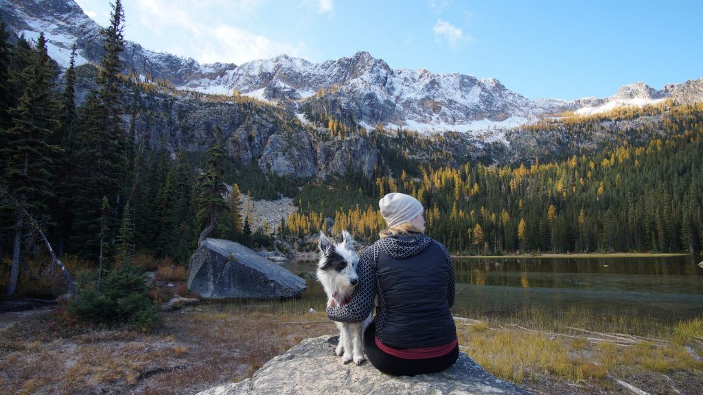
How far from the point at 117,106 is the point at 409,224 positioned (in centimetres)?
2949

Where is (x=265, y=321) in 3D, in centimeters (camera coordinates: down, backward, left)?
(558, -1460, 389)

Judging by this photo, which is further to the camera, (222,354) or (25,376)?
(222,354)

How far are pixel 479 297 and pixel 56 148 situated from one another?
25186 mm

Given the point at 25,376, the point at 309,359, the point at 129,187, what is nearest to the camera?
the point at 309,359

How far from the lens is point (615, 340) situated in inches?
427

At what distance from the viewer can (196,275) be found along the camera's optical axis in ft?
70.0

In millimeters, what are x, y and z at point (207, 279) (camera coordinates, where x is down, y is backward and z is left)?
(5391, -21328, 9491)

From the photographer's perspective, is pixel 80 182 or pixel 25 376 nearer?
pixel 25 376

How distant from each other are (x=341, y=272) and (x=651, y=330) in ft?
51.4

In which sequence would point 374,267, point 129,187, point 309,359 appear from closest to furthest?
1. point 374,267
2. point 309,359
3. point 129,187

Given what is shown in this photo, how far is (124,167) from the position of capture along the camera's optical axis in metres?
24.6

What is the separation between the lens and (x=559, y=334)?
11539 mm

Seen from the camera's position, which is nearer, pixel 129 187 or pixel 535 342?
pixel 535 342

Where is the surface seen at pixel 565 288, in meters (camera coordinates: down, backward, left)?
(7.50, -26.77, -17.71)

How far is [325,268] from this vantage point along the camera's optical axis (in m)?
3.46

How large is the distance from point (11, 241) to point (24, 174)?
526cm

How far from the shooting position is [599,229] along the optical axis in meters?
76.3

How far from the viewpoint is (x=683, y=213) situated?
67312 mm

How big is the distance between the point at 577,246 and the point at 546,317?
7523 cm

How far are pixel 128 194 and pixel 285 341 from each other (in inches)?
996

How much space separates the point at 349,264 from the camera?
11.0 ft

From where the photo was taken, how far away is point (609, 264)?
162 ft
